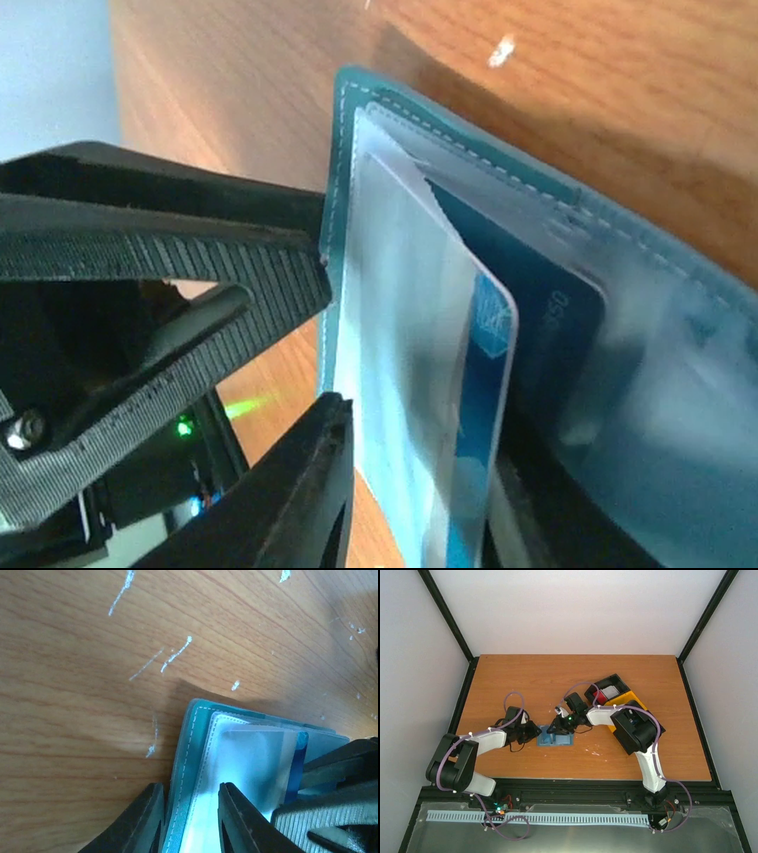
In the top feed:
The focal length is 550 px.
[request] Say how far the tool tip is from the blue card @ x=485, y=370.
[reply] 26 mm.
